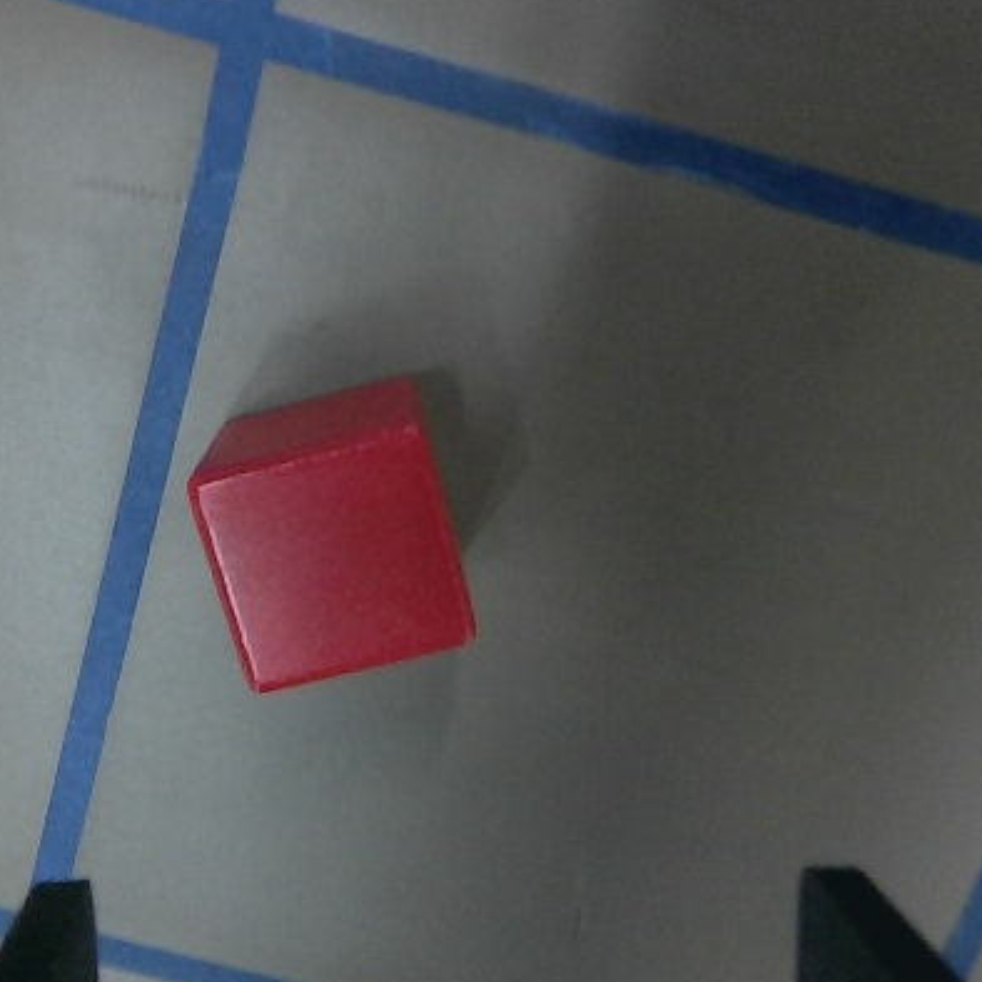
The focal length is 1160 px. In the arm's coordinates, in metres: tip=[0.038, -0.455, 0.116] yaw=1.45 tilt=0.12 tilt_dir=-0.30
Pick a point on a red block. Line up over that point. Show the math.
Red block: pixel (317, 494)
Where the gripper would land: (412, 599)
Error right in the picture ≈ -0.019 m
Error up in the picture ≈ 0.039 m
Picture right, in the arm's axes = (cos(yaw), sin(yaw)) = (cos(1.45), sin(1.45)) = (0.121, 0.993)
Picture up, in the arm's axes = (-sin(yaw), cos(yaw)) = (-0.993, 0.121)
Move = error right · picture right + error up · picture up = -0.019 · (0.121, 0.993) + 0.039 · (-0.993, 0.121) = (-0.041, -0.014) m
New position = tip + move = (0.038, -0.455) + (-0.041, -0.014) = (-0.003, -0.469) m
Length of the move = √((-0.041)² + (-0.014)²) = 0.043 m
Lined up already (within 0.02 m)? 0.043 ≥ 0.02, so no
